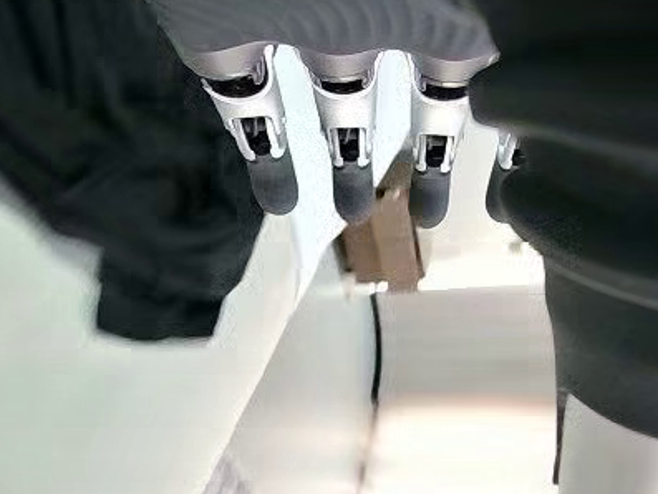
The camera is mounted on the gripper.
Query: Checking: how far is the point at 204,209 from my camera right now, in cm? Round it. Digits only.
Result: 39
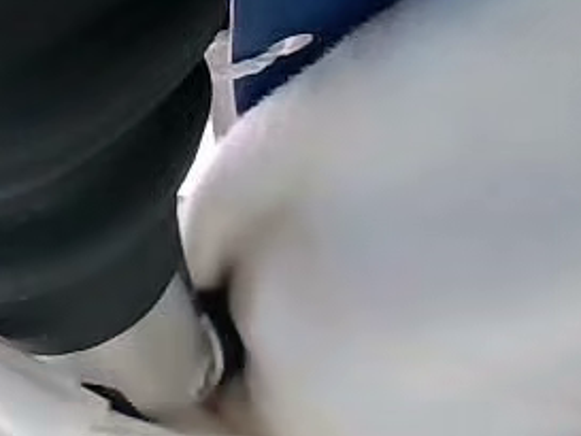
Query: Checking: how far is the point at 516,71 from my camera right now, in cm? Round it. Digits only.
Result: 8
